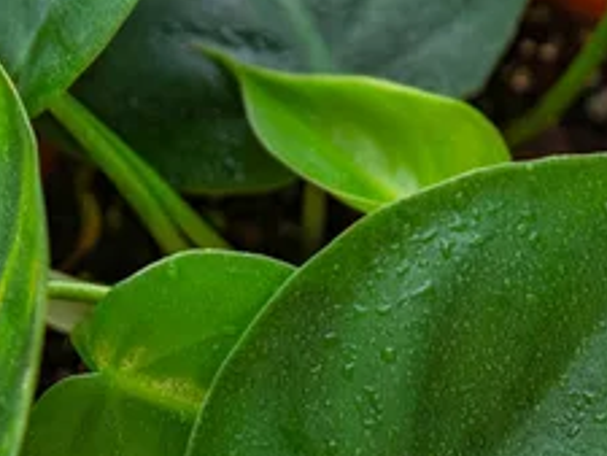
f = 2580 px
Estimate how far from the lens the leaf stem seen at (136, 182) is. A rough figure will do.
371 mm

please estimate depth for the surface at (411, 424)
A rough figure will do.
308 mm

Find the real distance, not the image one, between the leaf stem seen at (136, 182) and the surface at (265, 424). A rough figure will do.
78 mm

